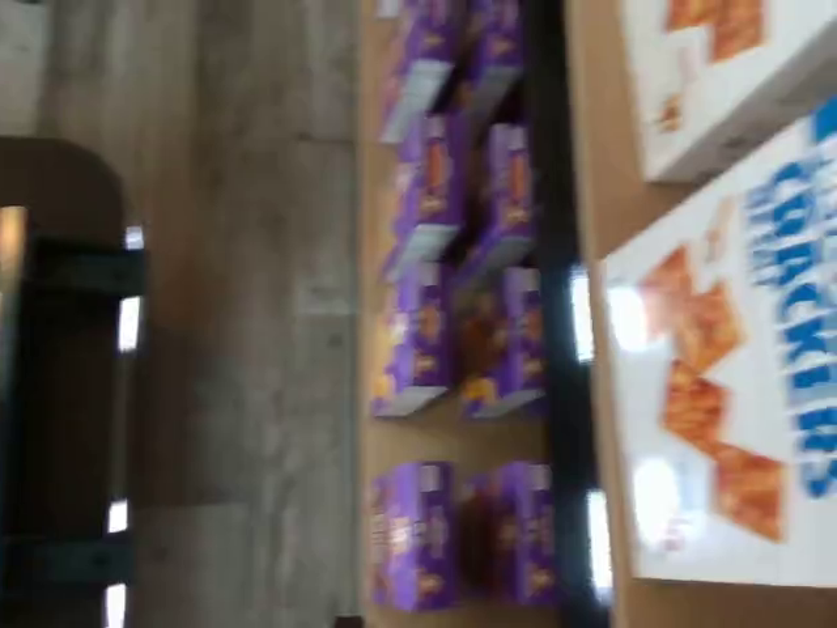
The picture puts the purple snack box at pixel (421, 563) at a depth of 76 cm.
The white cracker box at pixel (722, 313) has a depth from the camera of 28 cm.
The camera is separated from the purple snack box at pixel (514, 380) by 84 cm.
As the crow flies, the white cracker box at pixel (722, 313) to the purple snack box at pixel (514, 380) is 57 cm.
